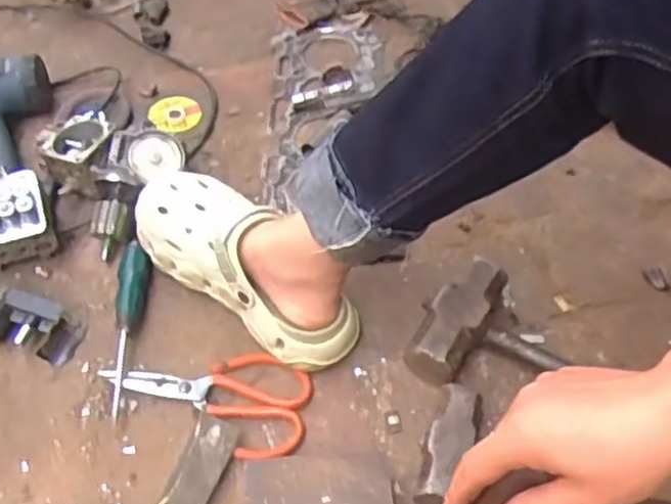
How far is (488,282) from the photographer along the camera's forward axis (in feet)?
2.276

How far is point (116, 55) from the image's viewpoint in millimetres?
883

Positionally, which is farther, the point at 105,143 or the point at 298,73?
the point at 298,73

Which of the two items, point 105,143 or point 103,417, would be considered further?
point 105,143

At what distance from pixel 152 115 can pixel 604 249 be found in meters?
0.538

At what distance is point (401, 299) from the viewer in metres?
0.741

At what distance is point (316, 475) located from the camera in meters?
0.570

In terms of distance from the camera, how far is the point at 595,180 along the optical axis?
0.816 m

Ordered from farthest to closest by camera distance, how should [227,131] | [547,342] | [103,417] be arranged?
[227,131] → [547,342] → [103,417]

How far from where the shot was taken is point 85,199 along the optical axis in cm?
76.9

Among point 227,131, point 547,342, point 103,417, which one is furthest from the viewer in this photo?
point 227,131

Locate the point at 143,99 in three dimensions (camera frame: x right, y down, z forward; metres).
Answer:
(-0.232, -0.184, 0.861)

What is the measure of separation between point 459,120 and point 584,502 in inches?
9.50

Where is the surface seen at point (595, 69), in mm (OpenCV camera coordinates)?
(144, -102, 394)

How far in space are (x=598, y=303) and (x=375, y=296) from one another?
232 mm

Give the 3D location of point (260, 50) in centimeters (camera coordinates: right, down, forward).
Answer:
(-9.7, -26.1, 92.1)

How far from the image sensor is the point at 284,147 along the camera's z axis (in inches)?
32.78

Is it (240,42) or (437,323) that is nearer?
(437,323)

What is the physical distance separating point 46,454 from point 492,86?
1.593 ft

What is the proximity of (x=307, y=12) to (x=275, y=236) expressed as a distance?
425 mm

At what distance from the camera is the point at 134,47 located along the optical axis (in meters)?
0.879

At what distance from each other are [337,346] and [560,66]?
13.64 inches

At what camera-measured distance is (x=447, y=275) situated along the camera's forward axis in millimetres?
762
